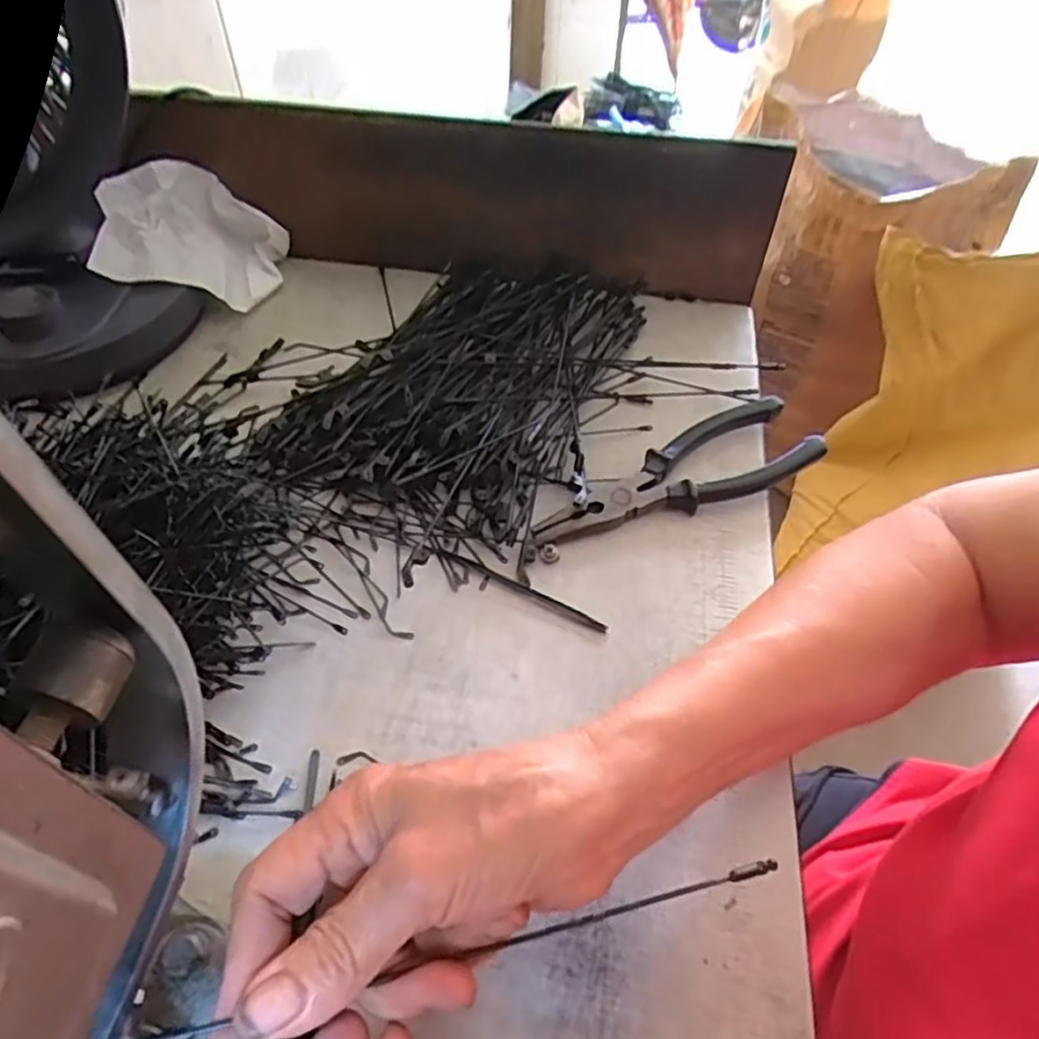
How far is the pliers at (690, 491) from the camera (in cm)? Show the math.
Edge pixels: (534, 541), (823, 436)
Real size across the line of sight: about 17.7 cm
Size in pixels = sqrt((823 - 534)^2 + (541 - 436)^2) = 307 px
Focal length: about 690 px
Depth = focal length * real size / size in pixels = 690 * 17.7 / 307 = 39.8 cm
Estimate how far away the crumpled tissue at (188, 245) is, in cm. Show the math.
Edge pixels: (95, 197), (289, 245)
Real size across the line of sight: about 14.4 cm
Size in pixels = sqrt((289 - 95)^2 + (245 - 197)^2) = 200 px
Depth = focal length * real size / size in pixels = 690 * 14.4 / 200 = 49.7 cm
